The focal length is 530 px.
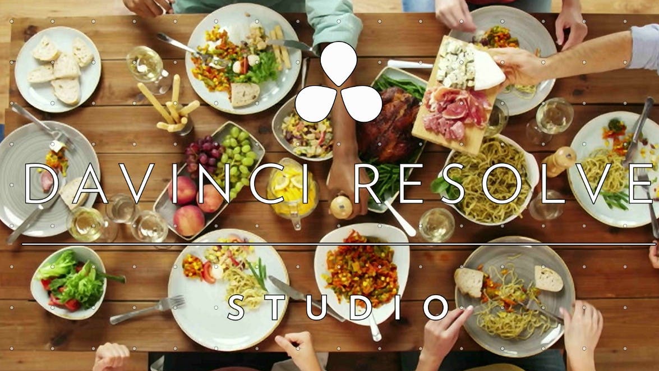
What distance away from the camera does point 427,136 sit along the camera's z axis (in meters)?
1.22

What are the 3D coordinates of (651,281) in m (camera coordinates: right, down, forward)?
(0.79, 0.24, 1.30)

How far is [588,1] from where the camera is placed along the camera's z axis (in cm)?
214

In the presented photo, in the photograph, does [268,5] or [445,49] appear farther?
[268,5]

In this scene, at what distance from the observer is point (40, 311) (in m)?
1.33

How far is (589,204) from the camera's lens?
1.30 m

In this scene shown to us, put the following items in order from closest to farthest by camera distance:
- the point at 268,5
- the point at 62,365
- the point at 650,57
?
the point at 650,57 < the point at 268,5 < the point at 62,365

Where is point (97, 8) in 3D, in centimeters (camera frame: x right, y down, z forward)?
(-94, -72, 218)

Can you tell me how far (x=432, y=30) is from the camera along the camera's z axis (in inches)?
54.1

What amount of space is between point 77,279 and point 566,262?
118 centimetres

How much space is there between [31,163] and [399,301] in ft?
3.23

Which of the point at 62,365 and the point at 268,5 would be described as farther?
the point at 62,365

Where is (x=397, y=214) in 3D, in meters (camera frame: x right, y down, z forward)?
(0.16, 0.07, 1.25)

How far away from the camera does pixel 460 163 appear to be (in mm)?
1287

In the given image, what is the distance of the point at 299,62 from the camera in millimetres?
1343

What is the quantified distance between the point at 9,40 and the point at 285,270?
169 cm

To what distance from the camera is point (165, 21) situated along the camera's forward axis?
139 cm

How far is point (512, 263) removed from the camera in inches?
50.6

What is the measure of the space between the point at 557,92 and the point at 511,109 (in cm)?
14

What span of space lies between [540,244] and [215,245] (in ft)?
2.57

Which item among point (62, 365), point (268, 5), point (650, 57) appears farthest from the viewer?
point (62, 365)

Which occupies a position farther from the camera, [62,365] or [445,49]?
[62,365]

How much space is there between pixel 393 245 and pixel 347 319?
0.21 metres
